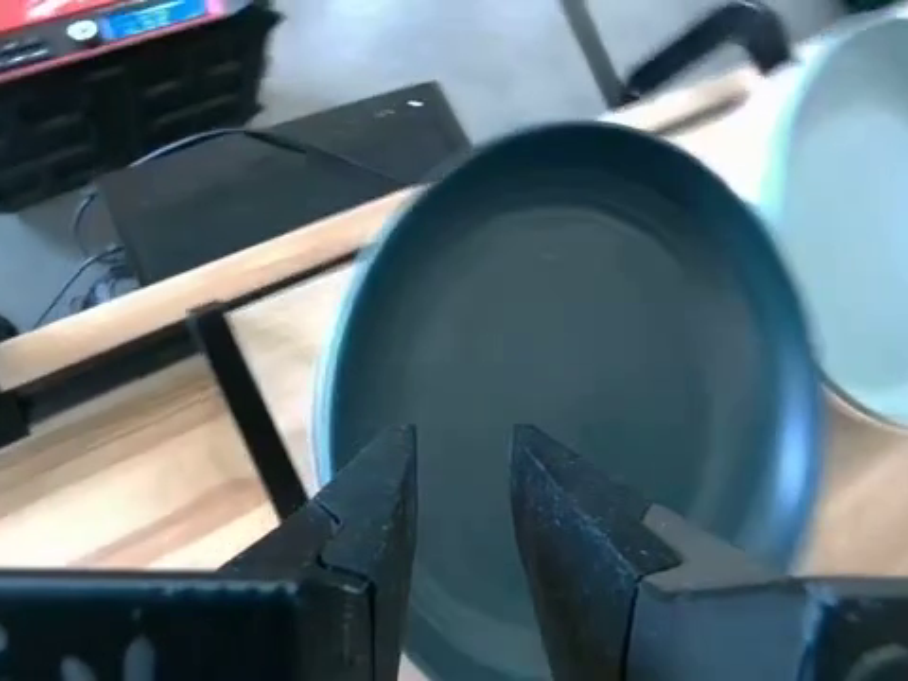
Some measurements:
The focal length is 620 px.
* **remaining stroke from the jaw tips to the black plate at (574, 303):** 124 millimetres
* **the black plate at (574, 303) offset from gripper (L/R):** right 48 millimetres
